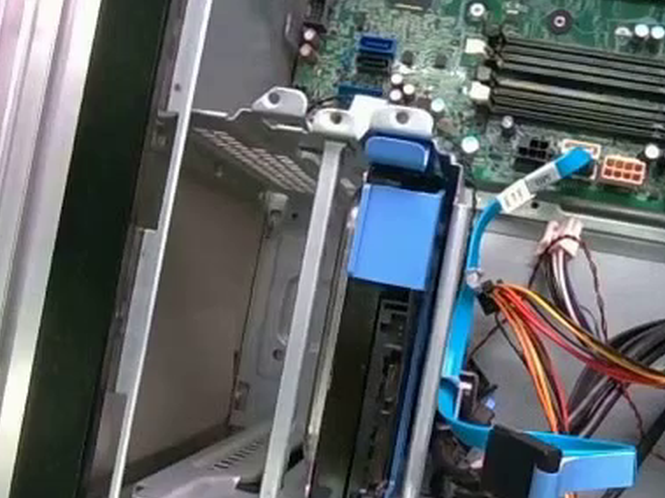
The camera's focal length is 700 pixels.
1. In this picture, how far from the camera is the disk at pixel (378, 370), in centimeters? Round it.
Depth: 19 cm.
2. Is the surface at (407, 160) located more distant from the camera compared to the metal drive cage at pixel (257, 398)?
no
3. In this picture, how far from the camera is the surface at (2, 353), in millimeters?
About 385 mm.
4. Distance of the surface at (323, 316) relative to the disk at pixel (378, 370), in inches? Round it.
Straight line: 1 in.
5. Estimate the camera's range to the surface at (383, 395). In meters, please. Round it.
I'd say 0.19 m.
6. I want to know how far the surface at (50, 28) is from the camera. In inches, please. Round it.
The surface at (50, 28) sits about 16 in away.
